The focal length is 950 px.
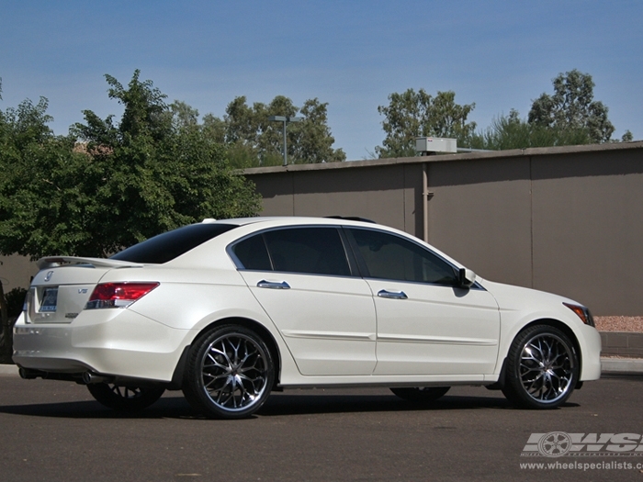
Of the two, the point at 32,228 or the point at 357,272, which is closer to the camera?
the point at 357,272

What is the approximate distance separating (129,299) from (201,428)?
1102mm

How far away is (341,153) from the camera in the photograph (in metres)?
73.9

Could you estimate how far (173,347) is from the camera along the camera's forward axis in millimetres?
7228

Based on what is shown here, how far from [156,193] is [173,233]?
31.5 feet

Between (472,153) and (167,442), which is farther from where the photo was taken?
(472,153)

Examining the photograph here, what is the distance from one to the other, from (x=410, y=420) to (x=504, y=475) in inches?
89.8

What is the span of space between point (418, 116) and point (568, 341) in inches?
2182

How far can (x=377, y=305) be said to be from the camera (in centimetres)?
809

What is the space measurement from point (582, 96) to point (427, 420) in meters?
62.9

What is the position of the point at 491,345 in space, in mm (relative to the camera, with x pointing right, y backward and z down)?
(1519, -8506, 933)

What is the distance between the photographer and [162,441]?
21.1 feet

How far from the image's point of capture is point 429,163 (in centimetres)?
2065

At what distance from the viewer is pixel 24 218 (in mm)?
18474

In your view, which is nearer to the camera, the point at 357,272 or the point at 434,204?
the point at 357,272

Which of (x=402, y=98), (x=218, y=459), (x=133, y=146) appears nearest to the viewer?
(x=218, y=459)

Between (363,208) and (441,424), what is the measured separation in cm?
1441

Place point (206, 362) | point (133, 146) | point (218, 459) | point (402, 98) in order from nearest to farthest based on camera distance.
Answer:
point (218, 459)
point (206, 362)
point (133, 146)
point (402, 98)

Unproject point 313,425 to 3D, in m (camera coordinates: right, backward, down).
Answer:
(-0.06, -7.35, 1.42)

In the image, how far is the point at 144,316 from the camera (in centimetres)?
718

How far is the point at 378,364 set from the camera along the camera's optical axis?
8.06 meters

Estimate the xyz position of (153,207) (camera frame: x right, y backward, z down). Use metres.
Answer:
(-3.10, -17.67, -0.61)

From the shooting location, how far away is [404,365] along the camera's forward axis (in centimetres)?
818
